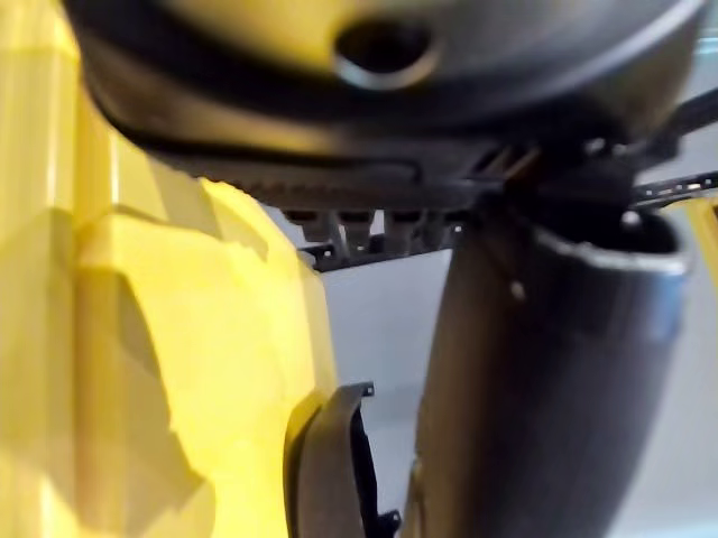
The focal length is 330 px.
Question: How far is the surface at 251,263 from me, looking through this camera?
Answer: Around 231 mm.

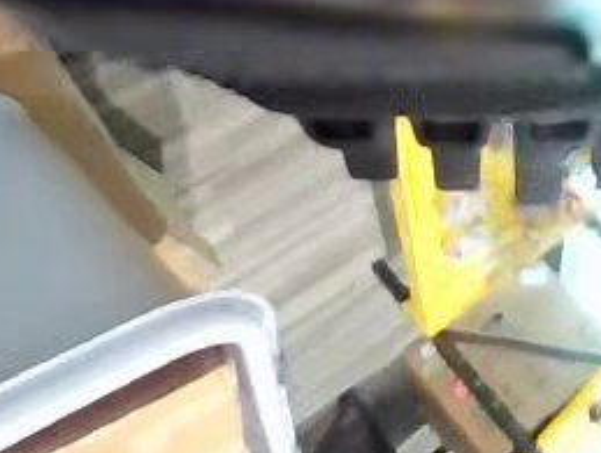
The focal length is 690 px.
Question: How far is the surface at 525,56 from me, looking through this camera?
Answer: Around 59 mm.

